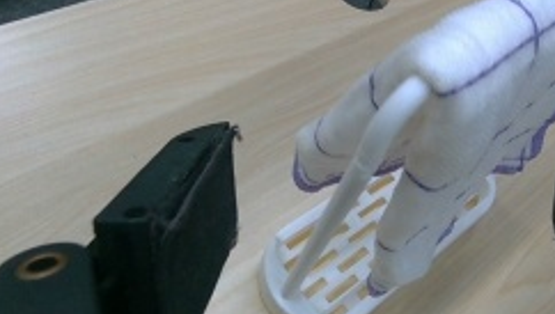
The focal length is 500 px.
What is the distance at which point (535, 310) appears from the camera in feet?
0.96

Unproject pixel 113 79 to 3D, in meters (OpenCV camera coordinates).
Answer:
(-0.106, -0.052, 0.347)

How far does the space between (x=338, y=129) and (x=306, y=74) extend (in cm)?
20.2

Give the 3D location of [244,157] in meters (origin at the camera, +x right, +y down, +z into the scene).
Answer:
(-0.020, -0.001, 0.327)

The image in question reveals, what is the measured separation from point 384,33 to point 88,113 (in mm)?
233

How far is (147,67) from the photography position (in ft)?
1.17

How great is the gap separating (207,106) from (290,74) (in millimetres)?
67

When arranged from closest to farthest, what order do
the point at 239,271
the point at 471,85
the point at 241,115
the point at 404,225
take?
the point at 471,85 < the point at 404,225 < the point at 239,271 < the point at 241,115

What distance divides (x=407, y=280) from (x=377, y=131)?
100 millimetres

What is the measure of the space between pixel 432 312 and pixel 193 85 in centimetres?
21.3

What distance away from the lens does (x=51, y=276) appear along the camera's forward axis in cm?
6.8

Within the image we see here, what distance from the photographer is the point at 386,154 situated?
0.14m

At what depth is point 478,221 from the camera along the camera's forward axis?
32.1 centimetres

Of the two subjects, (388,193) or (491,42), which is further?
(388,193)

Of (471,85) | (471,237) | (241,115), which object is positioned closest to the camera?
(471,85)

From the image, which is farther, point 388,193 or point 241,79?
point 241,79

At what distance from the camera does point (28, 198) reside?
297 millimetres

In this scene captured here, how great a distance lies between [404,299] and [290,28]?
223 mm

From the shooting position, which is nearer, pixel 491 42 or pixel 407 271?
pixel 491 42

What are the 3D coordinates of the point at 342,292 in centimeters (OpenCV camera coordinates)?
(3.6, 7.3, 27.6)

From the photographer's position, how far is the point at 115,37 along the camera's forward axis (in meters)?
0.37

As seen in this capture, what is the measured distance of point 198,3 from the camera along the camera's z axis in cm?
39.6

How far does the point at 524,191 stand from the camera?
339mm
